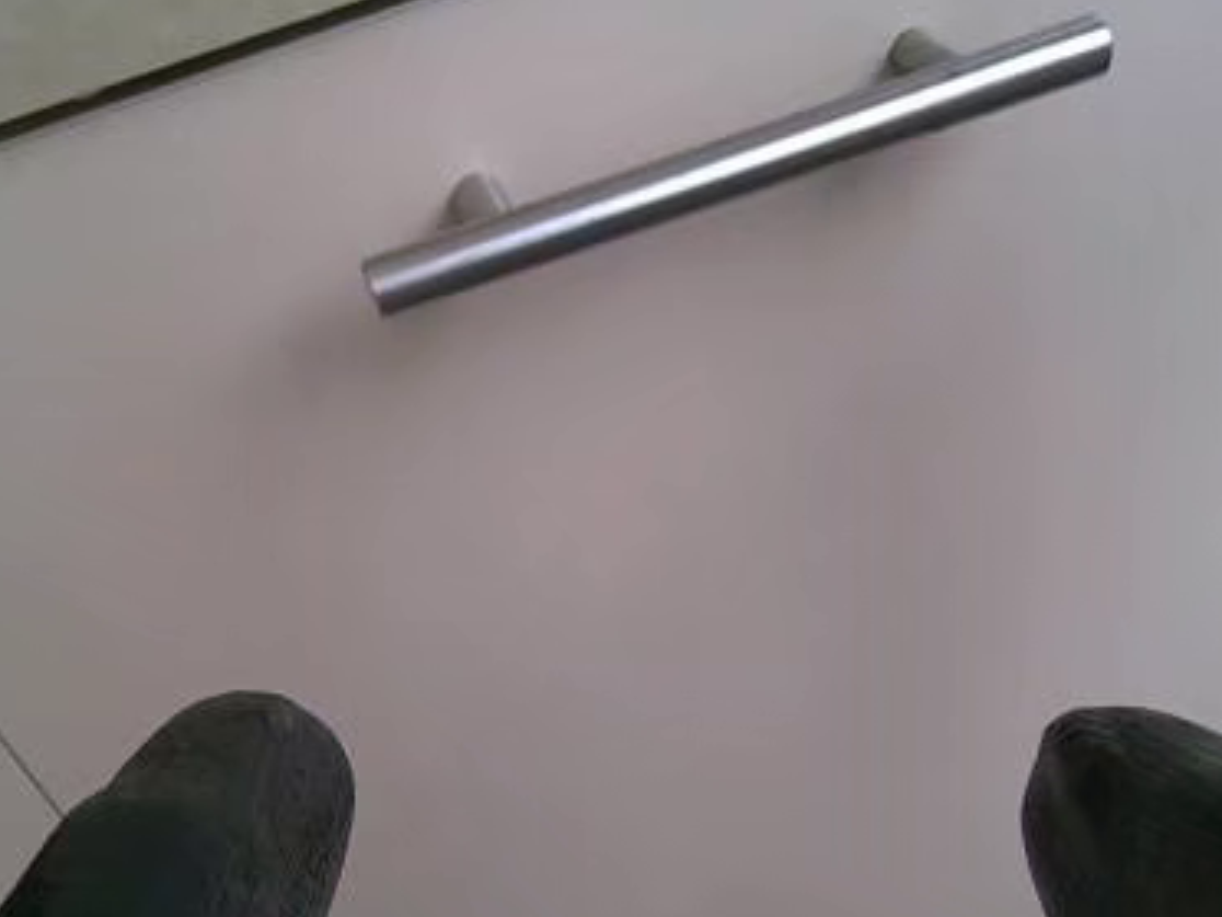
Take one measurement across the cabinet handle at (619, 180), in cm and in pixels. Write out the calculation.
Real span ≈ 13.5 cm
Endpoints: (361, 268), (1096, 20)
Span in pixels = √((1096 − 361)² + (268 − 20)²) = 776 px
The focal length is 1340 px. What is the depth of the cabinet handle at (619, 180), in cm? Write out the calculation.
Depth = focal length × real span ÷ span in pixels = 1340 × 13.5 ÷ 776 = 23.3 cm
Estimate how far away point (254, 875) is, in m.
0.081
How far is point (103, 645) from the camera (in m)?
0.291
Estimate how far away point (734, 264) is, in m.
0.273
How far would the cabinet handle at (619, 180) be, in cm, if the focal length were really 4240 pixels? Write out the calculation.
Depth = focal length × real span ÷ span in pixels = 4240 × 13.5 ÷ 776 = 73.8 cm
